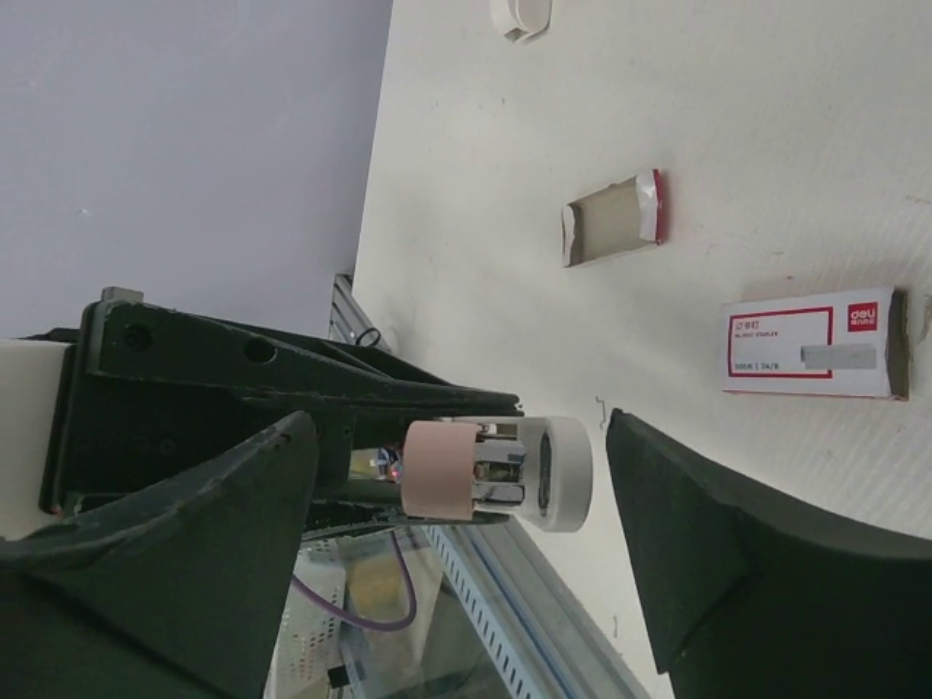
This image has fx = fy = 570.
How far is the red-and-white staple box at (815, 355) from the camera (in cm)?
21.4
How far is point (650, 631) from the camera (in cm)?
11.4
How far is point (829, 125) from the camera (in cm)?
21.8
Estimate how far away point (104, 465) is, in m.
0.16
